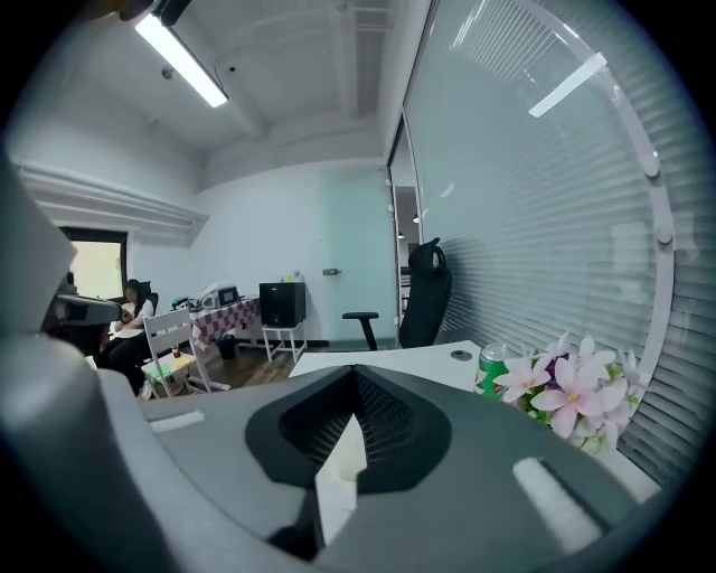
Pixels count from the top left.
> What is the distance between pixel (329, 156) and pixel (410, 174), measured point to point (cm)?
Approximately 115.6 cm.
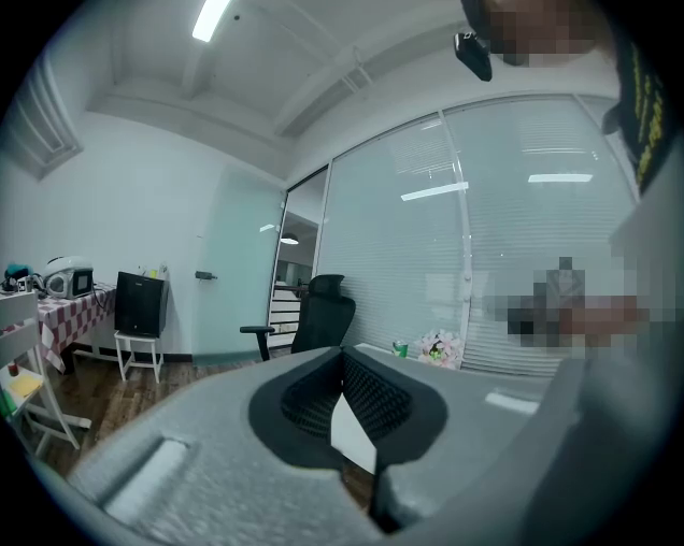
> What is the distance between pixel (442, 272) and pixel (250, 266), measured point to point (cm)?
Approximately 197.5 cm.
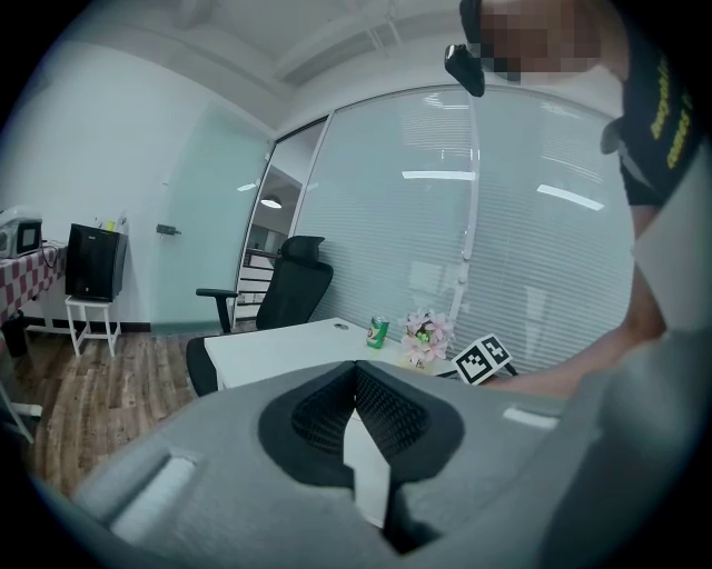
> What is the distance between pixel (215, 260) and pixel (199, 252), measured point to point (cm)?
Approximately 18.4 cm.
